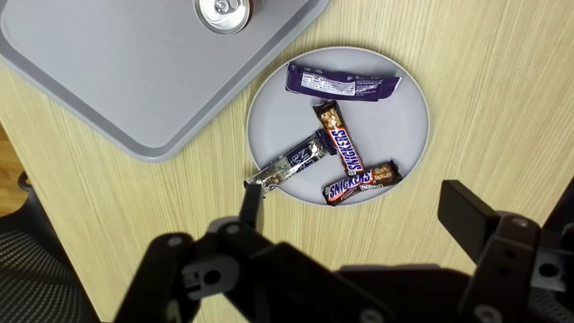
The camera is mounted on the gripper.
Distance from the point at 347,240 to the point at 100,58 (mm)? ~502 mm
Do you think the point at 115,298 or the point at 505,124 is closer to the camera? the point at 505,124
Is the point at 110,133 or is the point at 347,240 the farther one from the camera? the point at 347,240
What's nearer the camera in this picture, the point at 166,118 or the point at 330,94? the point at 330,94
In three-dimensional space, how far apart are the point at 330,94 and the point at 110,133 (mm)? ~341 mm
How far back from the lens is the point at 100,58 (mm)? ~455 mm
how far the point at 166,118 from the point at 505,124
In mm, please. ~497 mm
